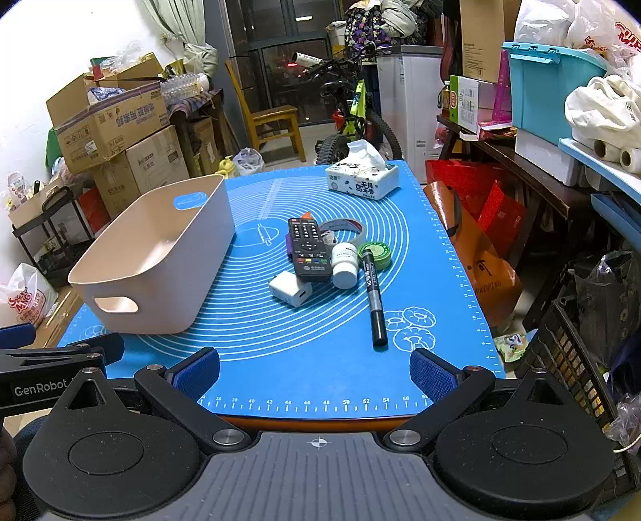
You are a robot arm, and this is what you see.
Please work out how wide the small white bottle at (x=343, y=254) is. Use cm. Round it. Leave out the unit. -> 3
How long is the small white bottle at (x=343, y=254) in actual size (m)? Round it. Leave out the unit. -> 0.07
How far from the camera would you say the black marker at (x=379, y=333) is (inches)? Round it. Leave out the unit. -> 13
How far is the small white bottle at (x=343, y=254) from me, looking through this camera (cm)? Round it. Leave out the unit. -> 40
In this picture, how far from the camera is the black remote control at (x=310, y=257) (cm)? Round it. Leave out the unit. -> 40
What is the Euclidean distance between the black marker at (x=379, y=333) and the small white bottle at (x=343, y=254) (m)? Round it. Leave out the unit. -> 0.13
